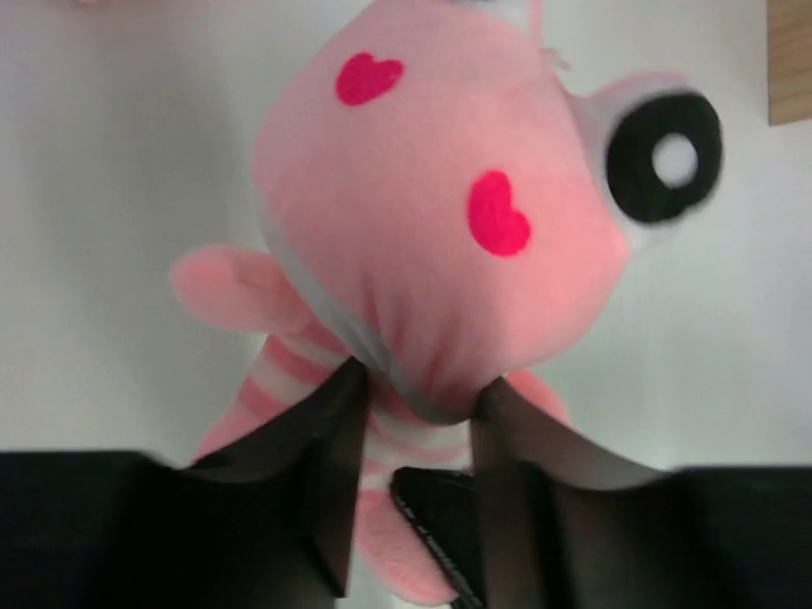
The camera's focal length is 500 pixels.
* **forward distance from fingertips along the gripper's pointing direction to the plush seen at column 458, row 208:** 0.5 inches
